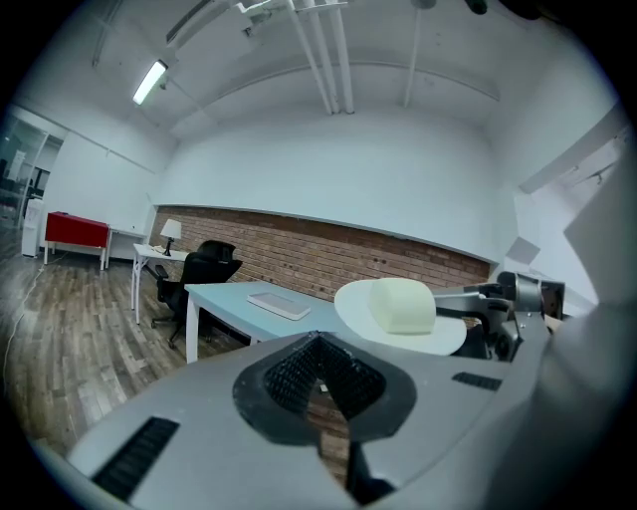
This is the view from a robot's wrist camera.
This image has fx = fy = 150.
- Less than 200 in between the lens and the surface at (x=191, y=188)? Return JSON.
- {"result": true}
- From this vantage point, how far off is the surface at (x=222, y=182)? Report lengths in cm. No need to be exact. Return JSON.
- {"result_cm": 166}
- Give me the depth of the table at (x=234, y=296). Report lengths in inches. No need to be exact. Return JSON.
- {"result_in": 31}
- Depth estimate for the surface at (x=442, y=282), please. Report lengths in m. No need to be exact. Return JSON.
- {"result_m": 1.09}
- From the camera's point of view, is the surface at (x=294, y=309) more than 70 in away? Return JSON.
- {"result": false}
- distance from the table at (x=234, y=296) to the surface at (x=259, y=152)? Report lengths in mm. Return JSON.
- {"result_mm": 1705}
